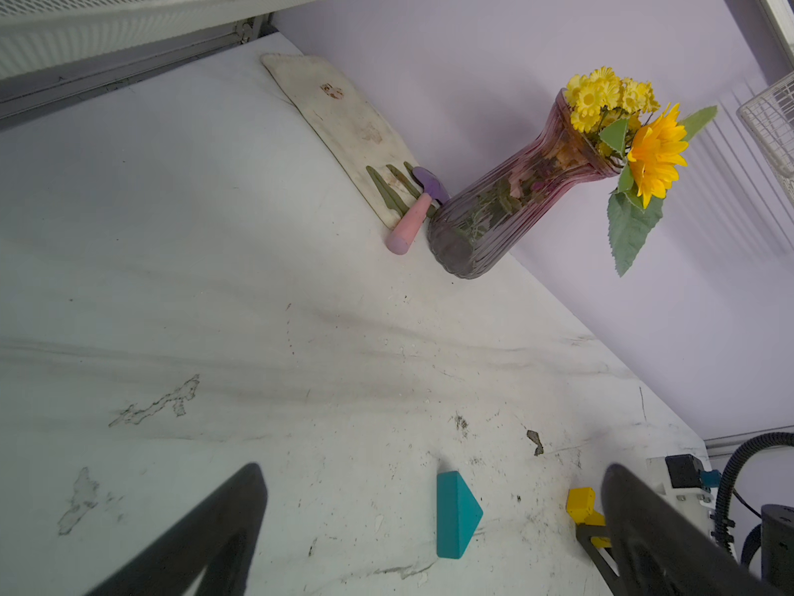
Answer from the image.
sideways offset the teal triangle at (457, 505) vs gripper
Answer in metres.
right: 0.019 metres

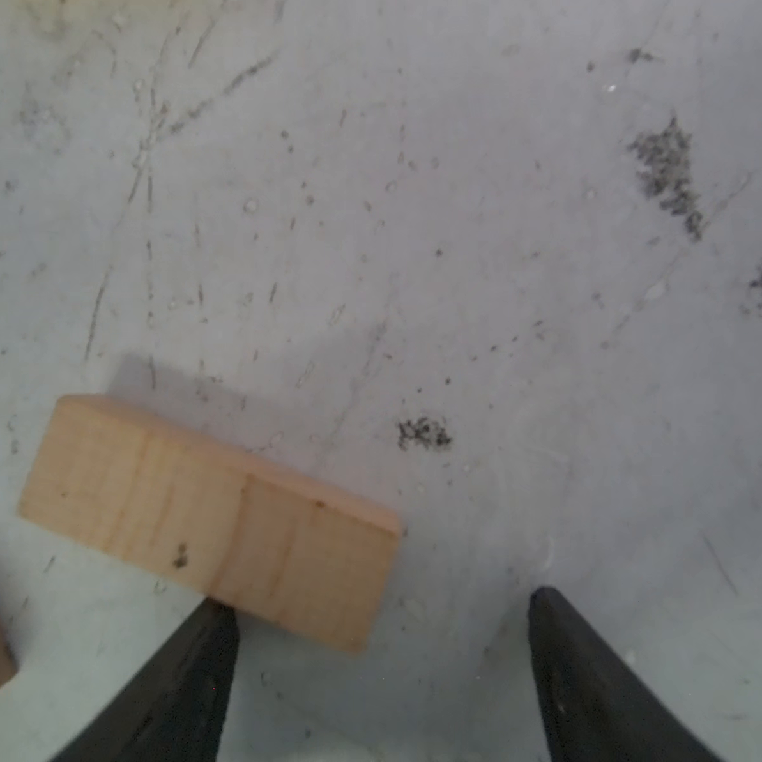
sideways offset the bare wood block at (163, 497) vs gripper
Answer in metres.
left: 0.043 metres

